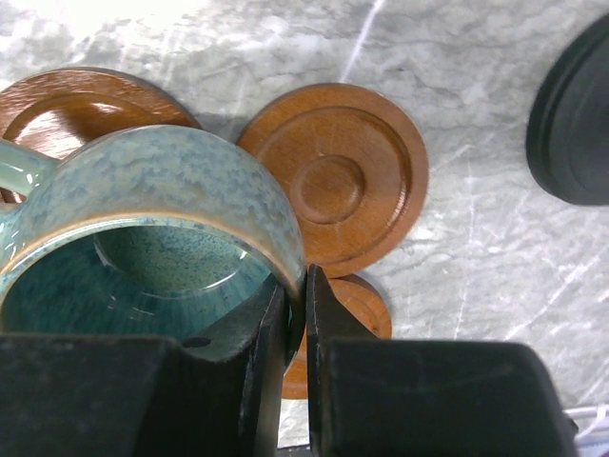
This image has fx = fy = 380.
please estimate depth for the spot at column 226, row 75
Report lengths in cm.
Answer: approx. 17 cm
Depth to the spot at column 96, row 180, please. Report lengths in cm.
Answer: approx. 10 cm
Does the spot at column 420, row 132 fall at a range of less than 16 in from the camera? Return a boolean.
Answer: true
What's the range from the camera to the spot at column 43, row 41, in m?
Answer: approx. 0.15 m
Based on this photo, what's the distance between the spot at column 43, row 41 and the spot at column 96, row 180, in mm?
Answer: approx. 99 mm
